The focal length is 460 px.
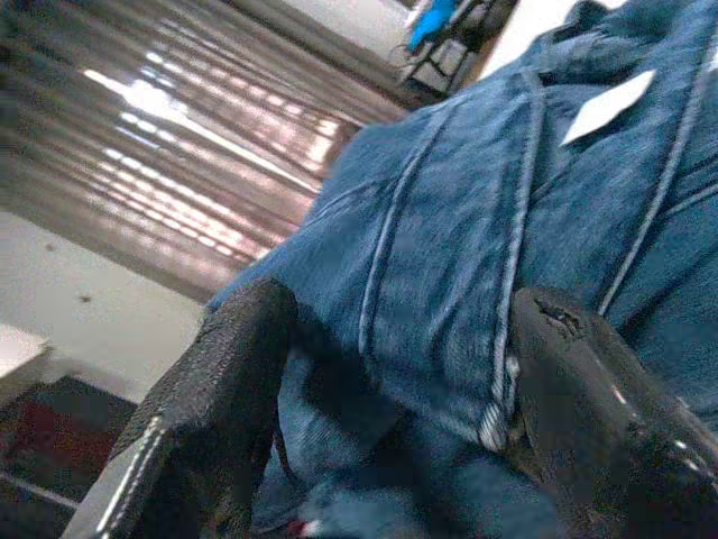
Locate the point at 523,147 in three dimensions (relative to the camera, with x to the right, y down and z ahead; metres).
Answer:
(0.046, -0.035, 0.129)

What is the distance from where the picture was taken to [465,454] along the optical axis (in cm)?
10.7

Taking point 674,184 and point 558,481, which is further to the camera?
point 674,184

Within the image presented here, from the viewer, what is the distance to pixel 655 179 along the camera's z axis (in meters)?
0.103

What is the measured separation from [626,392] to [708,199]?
6.5 cm

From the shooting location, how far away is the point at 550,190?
117 mm

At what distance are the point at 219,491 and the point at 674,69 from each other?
15.3cm

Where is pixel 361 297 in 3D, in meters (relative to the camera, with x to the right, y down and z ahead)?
(0.000, 0.007, 0.113)

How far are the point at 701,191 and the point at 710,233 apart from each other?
0.034 ft

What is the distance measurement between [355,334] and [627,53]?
167 millimetres

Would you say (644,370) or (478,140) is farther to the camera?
(478,140)

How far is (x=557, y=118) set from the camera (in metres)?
0.142

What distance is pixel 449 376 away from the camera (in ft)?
0.334

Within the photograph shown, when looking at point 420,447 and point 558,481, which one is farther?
point 420,447

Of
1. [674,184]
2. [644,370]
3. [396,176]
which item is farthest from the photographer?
[396,176]

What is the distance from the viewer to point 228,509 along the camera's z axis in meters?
0.065

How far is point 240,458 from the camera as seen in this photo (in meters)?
0.067

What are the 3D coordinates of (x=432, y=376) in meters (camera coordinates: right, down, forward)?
(0.016, 0.025, 0.104)

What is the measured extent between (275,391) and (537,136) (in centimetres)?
10.4

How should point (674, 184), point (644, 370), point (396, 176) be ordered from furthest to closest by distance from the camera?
1. point (396, 176)
2. point (674, 184)
3. point (644, 370)

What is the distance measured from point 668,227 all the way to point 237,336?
0.098m

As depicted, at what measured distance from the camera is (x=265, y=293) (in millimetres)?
91

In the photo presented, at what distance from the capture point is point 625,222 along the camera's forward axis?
101 mm
